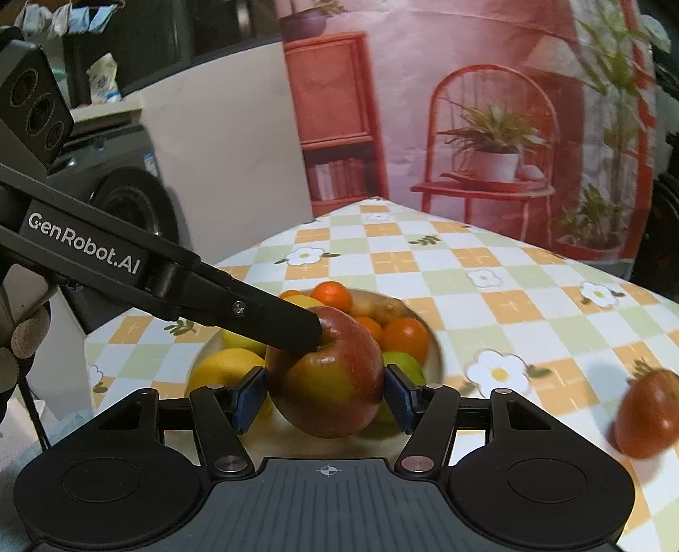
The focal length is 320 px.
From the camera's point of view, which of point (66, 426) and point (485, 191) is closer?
point (66, 426)

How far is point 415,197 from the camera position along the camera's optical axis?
2.618ft

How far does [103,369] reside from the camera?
0.283m

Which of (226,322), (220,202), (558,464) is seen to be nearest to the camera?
(558,464)

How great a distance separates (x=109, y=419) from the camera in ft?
0.214

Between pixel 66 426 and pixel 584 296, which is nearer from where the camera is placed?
pixel 66 426

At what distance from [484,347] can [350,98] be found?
676 millimetres

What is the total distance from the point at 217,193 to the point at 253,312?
1.177 m

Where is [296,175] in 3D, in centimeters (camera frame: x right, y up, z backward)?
(-10.3, 43.2, -107.2)

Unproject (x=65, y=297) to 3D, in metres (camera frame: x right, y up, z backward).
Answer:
(-0.768, -0.003, -0.706)

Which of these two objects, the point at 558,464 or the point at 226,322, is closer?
the point at 558,464

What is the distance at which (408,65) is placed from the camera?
59.8 centimetres

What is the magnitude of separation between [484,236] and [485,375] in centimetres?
27.5

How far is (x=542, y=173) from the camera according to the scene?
0.698 meters

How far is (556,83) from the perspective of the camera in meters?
0.537

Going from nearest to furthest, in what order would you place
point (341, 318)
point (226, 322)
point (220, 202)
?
point (226, 322) < point (341, 318) < point (220, 202)

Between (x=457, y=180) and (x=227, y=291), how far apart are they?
825 millimetres

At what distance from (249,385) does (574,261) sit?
0.444 metres

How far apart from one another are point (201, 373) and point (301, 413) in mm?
107

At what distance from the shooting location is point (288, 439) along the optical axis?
196 millimetres

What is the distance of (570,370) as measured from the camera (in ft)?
0.658

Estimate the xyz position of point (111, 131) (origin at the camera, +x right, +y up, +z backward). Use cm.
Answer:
(-73.9, 56.9, -79.8)

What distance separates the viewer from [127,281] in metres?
0.067
